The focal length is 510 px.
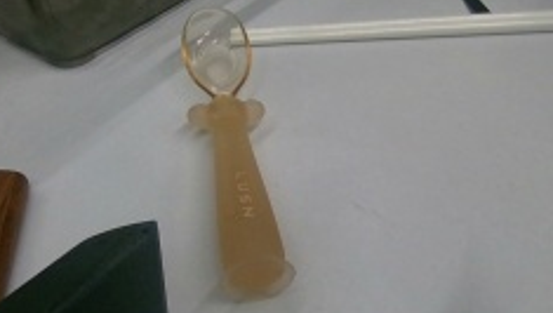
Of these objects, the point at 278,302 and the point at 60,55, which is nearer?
the point at 278,302

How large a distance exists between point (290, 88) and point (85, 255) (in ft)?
0.507

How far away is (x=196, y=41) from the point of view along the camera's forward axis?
243 millimetres

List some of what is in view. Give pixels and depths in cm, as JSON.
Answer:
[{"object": "amber plastic spoon", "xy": [238, 196], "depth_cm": 15.7}]

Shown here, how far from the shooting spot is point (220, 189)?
16.4cm

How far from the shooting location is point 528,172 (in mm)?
192

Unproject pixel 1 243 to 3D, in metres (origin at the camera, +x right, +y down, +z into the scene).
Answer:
(-0.075, 0.025, 0.153)

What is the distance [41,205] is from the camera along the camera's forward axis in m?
0.174

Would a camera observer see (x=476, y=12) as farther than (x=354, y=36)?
Yes

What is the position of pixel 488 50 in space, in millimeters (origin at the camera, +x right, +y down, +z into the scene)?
(108, -54, 252)

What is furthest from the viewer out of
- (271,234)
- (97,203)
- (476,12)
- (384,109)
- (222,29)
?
(476,12)

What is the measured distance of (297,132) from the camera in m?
0.203

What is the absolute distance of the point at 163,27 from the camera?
248 mm

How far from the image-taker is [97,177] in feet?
0.600

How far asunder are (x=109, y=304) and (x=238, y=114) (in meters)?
0.126

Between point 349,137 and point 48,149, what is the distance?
0.108 metres

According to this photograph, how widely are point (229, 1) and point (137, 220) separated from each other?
0.457ft

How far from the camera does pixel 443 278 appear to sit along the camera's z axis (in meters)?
0.157
